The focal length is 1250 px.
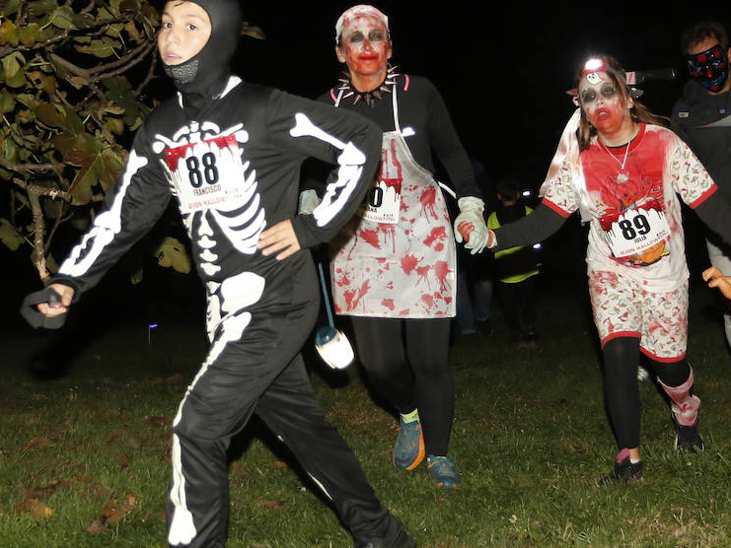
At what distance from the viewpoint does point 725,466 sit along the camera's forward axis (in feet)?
21.3

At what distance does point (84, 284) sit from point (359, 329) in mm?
2237

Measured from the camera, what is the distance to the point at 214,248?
470 cm

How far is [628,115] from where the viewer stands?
6.22m

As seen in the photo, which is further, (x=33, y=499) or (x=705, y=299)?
(x=705, y=299)

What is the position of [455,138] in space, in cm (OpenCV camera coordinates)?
(47, -71, 660)

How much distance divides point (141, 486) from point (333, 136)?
2.83 m

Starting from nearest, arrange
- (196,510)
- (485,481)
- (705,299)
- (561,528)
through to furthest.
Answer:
(196,510)
(561,528)
(485,481)
(705,299)

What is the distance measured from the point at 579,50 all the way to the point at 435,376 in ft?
97.4

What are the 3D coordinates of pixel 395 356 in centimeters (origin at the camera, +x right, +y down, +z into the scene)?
(16, 44, 673)

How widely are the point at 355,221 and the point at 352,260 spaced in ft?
0.70

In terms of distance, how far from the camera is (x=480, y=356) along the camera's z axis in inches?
463

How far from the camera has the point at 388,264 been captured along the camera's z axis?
657cm

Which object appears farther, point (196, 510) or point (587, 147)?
point (587, 147)

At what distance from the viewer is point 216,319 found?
4.73 m

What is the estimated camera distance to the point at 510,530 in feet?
18.6

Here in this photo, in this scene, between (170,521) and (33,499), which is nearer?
(170,521)

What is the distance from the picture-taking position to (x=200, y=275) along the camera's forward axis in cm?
493

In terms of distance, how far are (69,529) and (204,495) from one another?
5.80 ft

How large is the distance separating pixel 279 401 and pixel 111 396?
210 inches

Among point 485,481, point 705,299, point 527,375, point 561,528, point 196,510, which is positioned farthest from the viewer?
point 705,299

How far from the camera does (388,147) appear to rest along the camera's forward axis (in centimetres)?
642

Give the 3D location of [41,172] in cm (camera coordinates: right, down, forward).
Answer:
(-165, -51, 649)
